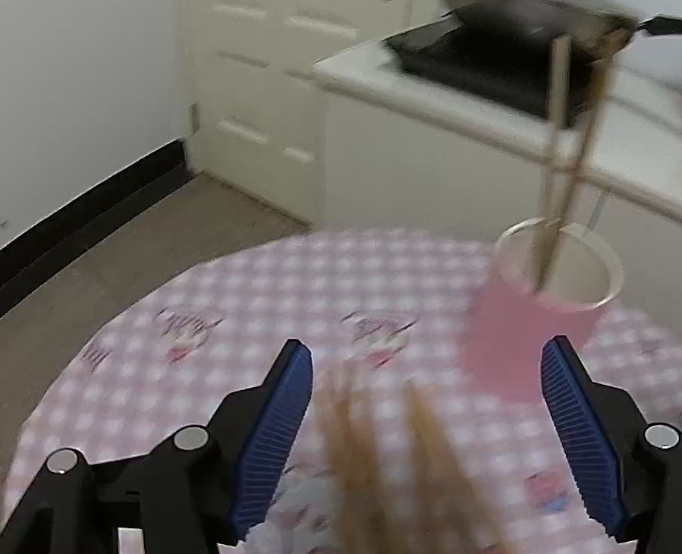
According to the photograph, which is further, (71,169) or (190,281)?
(71,169)

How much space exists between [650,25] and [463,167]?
11.82 inches

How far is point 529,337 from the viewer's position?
0.847ft

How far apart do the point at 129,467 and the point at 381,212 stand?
0.585m

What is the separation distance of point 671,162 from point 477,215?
25.7cm

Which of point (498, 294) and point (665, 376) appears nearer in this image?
point (498, 294)

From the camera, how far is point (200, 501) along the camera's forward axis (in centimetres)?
7.1

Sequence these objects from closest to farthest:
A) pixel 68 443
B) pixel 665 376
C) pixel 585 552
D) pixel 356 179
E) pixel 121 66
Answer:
pixel 585 552 < pixel 68 443 < pixel 665 376 < pixel 356 179 < pixel 121 66

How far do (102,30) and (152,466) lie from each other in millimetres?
1550

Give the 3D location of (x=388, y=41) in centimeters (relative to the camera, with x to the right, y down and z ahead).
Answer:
(5.2, -29.7, 54.1)

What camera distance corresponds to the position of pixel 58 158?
1.300 meters

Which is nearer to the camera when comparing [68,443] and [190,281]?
[68,443]

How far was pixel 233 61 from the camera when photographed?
52.57 inches

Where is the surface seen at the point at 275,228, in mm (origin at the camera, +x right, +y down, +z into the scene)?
(-217, -154, 1525)

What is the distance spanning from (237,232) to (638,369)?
1331mm

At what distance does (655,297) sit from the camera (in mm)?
462

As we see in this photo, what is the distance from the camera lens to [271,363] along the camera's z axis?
33.4 centimetres

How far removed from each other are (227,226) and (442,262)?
1.213m

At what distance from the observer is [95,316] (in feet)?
4.022

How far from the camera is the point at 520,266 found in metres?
0.297

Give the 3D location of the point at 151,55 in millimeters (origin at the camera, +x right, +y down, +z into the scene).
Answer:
(-686, -725, 1398)

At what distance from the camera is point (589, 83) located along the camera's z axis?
0.507 metres

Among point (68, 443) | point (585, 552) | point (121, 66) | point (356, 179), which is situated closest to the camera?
point (585, 552)
